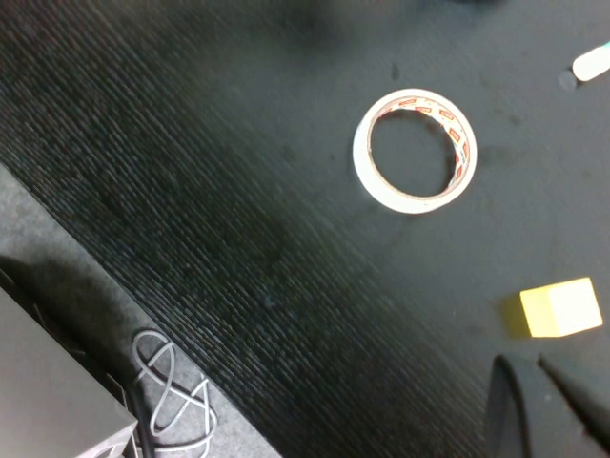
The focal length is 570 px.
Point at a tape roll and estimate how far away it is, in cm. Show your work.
Position in the image: (422, 100)
Endpoints: (371, 107), (458, 195)
Size in the image = √((458 − 371)² + (195 − 107)²) = 124 px
Real size ≈ 9.6 cm
Distance = focal length × real size ÷ size in the image = 570 × 9.6 ÷ 124 = 44.1 cm
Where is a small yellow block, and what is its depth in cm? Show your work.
Position in the image: (559, 309)
Endpoints: (555, 285), (567, 334)
Size in the image = √((567 − 555)² + (334 − 285)²) = 50 px
Real size ≈ 3.7 cm
Distance = focal length × real size ÷ size in the image = 570 × 3.7 ÷ 50 = 42.2 cm
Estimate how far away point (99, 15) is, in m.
0.435
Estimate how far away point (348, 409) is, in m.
0.421
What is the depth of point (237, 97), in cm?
44.5
